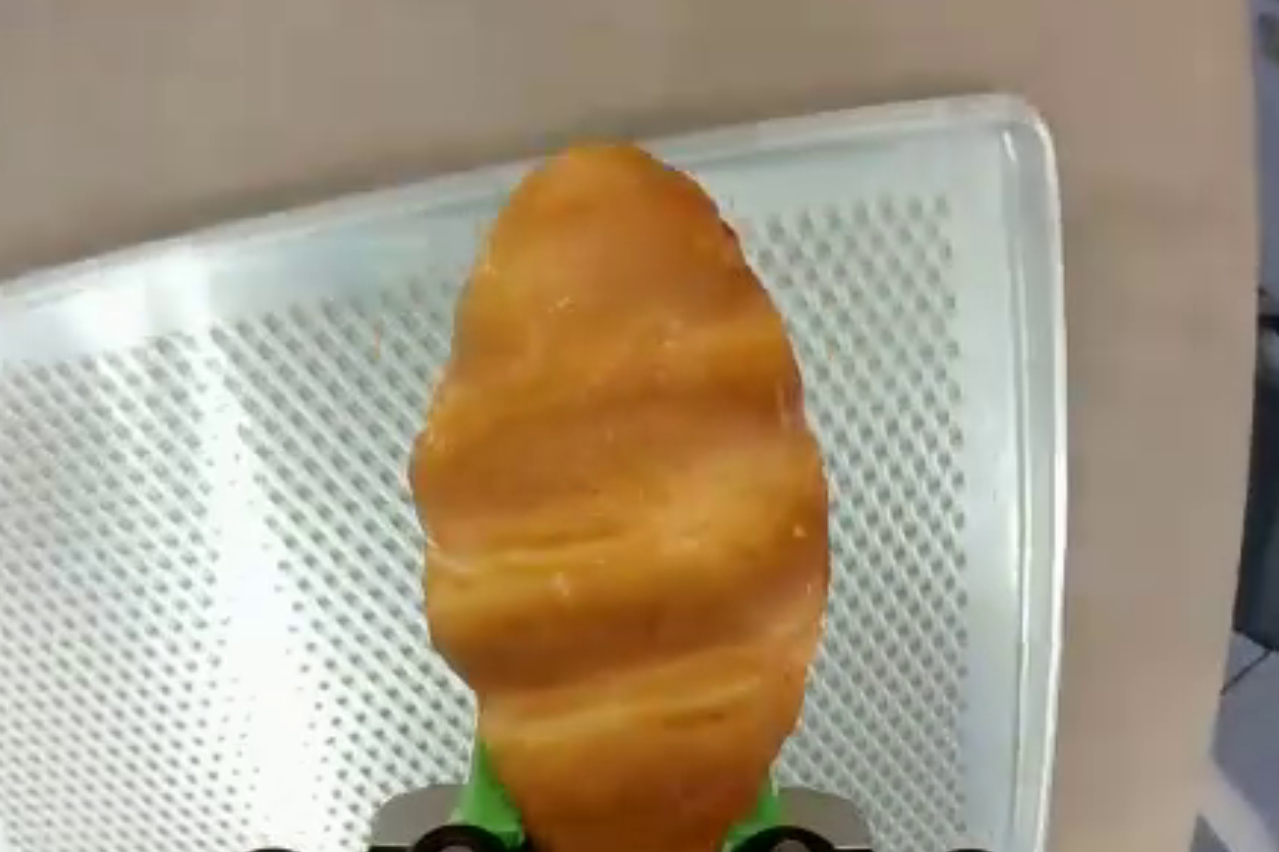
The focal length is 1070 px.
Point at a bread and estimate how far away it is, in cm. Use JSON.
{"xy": [620, 479], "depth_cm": 10.6}
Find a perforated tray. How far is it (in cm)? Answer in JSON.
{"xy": [89, 508], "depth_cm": 29.1}
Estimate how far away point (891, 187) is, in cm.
28.3
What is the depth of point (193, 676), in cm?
31.2
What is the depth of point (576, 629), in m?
0.105
